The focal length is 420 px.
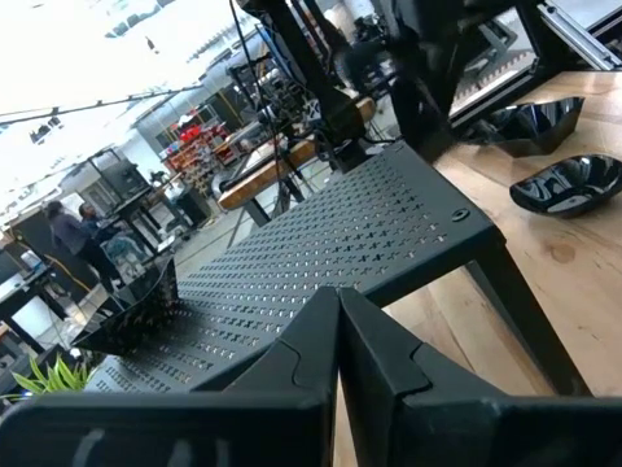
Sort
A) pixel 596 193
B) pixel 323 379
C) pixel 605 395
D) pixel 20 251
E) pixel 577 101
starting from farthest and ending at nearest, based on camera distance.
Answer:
1. pixel 20 251
2. pixel 577 101
3. pixel 596 193
4. pixel 605 395
5. pixel 323 379

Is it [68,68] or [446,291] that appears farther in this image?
[68,68]

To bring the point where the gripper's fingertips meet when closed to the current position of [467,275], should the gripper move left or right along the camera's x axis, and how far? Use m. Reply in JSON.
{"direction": "right", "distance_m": 0.141}

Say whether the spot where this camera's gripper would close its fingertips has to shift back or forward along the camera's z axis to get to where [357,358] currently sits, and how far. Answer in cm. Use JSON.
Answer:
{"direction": "back", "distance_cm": 2.7}

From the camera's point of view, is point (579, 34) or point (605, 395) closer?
point (605, 395)

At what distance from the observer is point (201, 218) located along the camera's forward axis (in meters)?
4.49

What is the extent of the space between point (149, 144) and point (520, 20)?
4235 millimetres

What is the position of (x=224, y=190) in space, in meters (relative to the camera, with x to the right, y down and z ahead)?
(-0.407, -0.204, 1.979)

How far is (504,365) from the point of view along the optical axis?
0.30 metres

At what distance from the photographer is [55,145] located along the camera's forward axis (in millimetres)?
4111

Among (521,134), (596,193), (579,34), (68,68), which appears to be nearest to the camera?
(596,193)

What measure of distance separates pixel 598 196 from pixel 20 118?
4758 millimetres

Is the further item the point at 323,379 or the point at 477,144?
the point at 477,144

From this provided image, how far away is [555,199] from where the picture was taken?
0.38m

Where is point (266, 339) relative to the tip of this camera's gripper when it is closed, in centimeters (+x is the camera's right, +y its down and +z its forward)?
(-3.3, 3.7, 11.7)

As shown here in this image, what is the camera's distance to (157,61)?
4150 mm

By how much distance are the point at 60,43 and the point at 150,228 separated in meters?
1.92

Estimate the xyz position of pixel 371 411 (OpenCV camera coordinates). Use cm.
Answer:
(1.1, 3.1, 7.4)

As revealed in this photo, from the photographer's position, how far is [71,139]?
13.673ft

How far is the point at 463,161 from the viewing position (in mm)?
636

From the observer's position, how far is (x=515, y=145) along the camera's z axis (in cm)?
53.0

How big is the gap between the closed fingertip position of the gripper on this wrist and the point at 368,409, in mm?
36

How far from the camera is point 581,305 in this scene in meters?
0.30

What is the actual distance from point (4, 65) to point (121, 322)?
4.58 metres

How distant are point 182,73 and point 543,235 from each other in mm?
4420

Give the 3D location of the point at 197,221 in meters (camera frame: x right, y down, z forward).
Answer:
(-1.214, -0.131, 4.480)

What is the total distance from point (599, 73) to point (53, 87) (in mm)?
4585
